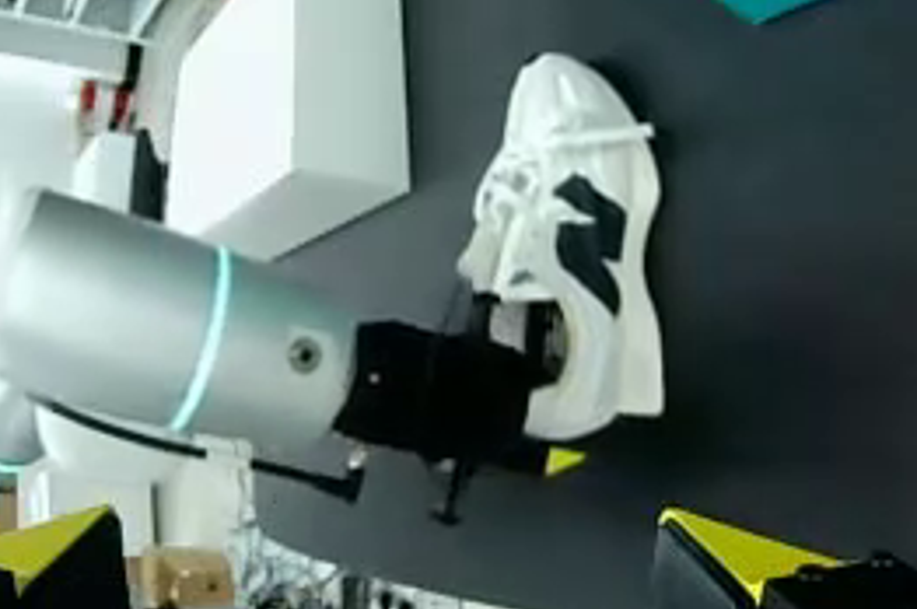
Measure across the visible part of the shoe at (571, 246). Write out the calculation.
Real span ≈ 12.4 cm
Edges: (466, 248), (641, 245)
Span in the image = √((641 − 466)² + (248 − 245)²) = 175 px
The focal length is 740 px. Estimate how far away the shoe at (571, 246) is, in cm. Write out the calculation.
Distance = focal length × real span ÷ span in the image = 740 × 12.4 ÷ 175 = 52.4 cm
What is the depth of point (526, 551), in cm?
57.4
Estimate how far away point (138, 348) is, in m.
0.317
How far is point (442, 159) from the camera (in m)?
0.728
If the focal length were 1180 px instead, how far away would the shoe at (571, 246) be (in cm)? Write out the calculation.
Distance = focal length × real span ÷ span in the image = 1180 × 12.4 ÷ 175 = 83.6 cm
